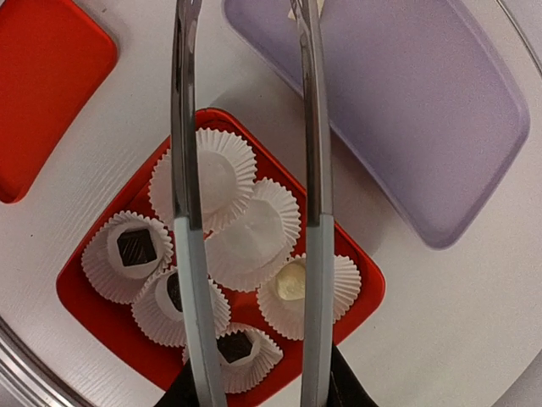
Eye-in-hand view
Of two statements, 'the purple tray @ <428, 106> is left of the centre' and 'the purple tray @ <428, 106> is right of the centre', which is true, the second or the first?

the second

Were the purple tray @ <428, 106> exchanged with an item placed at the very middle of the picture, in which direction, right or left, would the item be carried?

right

